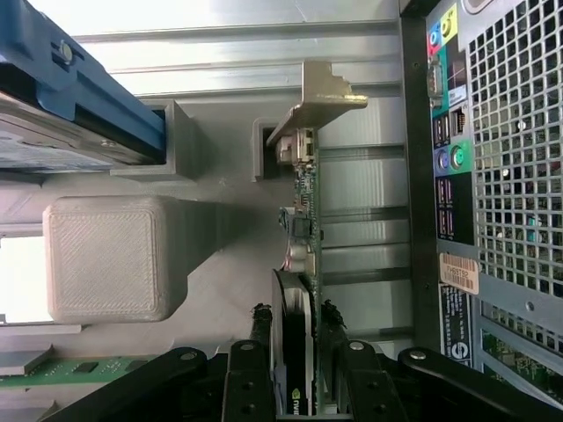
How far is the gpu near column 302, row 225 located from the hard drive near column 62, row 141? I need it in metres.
0.093 metres.

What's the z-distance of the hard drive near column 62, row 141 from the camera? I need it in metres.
0.119 metres.

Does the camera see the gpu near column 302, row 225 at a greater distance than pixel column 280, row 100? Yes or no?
No.

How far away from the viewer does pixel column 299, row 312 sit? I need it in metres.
0.138 metres.

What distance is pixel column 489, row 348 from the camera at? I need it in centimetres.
19.3 centimetres.

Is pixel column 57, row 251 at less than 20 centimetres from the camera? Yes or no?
Yes.

